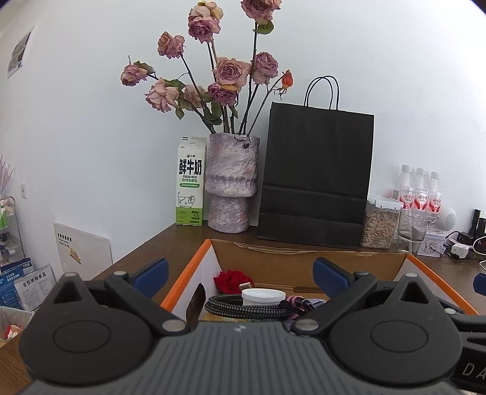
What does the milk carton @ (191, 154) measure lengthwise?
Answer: That's around 23.2 centimeters.
